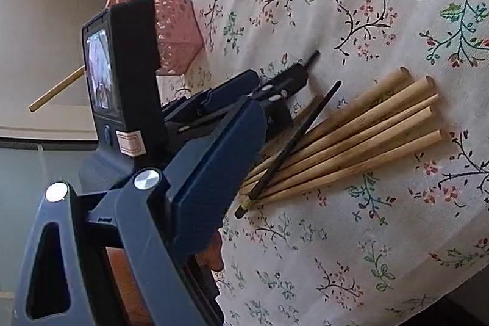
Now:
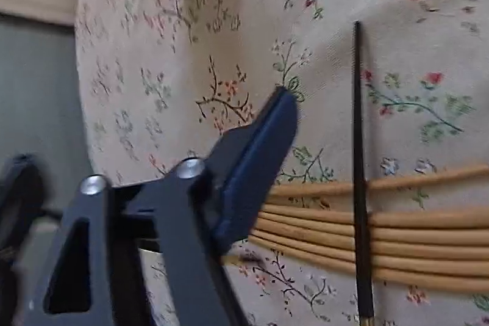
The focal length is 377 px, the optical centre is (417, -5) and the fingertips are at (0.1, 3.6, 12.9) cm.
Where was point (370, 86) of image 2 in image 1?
[264, 75]
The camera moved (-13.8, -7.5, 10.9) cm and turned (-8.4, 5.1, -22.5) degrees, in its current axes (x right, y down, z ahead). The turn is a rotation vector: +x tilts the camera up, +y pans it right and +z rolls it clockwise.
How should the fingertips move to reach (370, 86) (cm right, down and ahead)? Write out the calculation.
In image 1: (264, 75)
Lens distortion: too large to triangulate
Depth by eye ≈ 17.1 cm
Right of the camera = (x - centre x) * depth / focal length = (370 - 417) * 17.1 / 377 = -2.1 cm
Down from the camera = (y - centre y) * depth / focal length = (86 - (-5)) * 17.1 / 377 = 4.1 cm
Offset = (right, down, depth) - fingertips = (-2.1, 4.1, 17.1) - (0.1, 3.6, 12.9) = (-2.2, 0.5, 4.2) cm
Is that point where the fingertips would close? no
